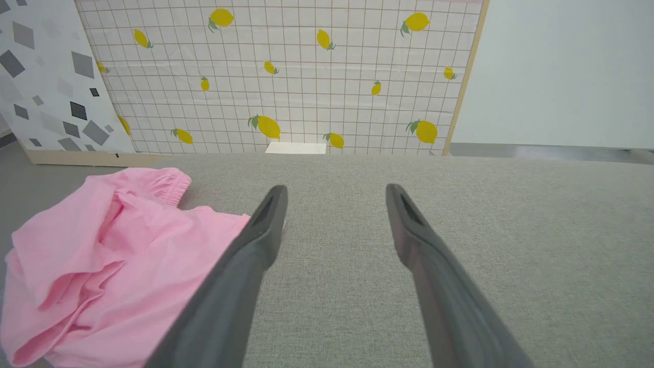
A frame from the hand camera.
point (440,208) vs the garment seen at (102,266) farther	Point (440,208)
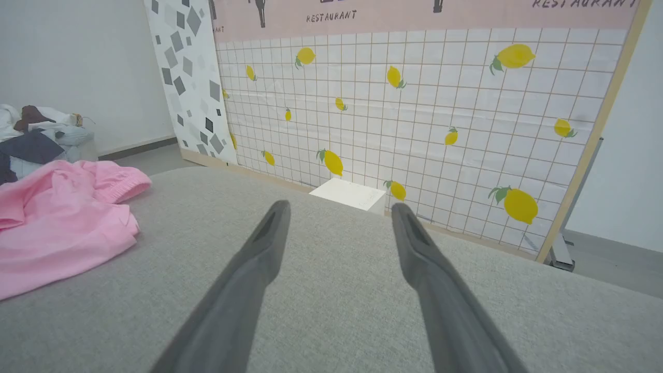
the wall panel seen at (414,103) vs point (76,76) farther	Point (76,76)
